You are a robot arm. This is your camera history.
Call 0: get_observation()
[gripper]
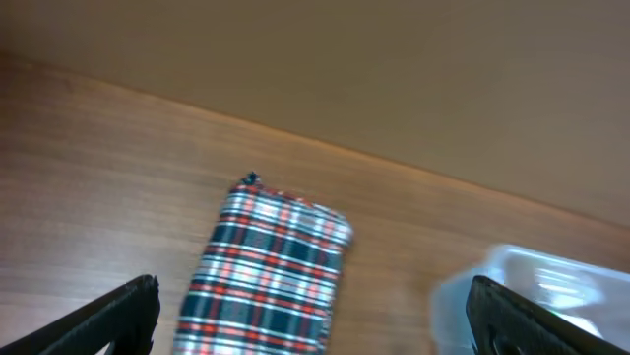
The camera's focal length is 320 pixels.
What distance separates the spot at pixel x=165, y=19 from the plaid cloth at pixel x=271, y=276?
28.1 cm

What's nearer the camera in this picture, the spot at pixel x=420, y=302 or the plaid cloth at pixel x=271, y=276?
the plaid cloth at pixel x=271, y=276

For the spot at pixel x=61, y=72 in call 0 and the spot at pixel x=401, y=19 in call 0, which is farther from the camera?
the spot at pixel x=61, y=72 in call 0

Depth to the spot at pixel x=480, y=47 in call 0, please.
29.8 cm

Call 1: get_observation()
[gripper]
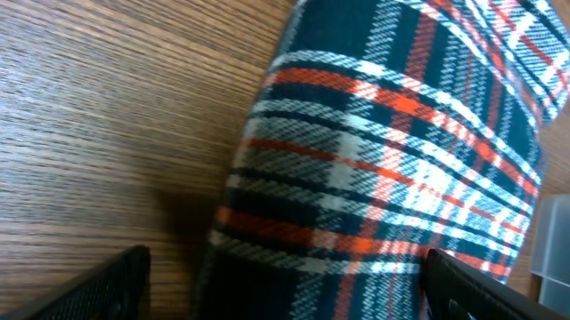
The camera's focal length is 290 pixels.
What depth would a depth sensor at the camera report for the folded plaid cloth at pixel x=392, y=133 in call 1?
8.1 cm

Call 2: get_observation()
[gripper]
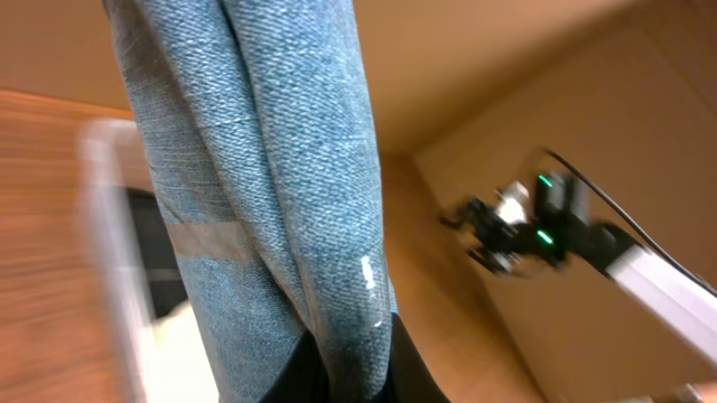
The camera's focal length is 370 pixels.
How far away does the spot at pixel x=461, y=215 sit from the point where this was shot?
60.4 cm

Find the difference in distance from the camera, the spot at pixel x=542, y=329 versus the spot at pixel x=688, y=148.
16.4 cm

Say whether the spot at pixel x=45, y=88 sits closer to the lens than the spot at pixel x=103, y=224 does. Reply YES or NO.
NO

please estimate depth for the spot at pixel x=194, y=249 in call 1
10.8 cm

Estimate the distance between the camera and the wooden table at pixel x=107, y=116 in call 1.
9.5 cm

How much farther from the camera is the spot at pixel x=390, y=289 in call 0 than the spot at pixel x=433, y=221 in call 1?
31.8 cm

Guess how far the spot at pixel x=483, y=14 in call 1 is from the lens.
10.5 cm

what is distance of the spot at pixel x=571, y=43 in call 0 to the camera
28.2 cm

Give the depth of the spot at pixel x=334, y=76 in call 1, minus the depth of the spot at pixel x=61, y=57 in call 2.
-32.8 cm

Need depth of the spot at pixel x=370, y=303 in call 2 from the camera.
6.9 cm

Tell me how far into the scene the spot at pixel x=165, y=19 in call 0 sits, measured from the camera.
32.0 cm

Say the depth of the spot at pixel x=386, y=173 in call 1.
8.0 cm

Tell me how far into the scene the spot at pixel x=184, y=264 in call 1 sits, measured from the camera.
10.7 cm

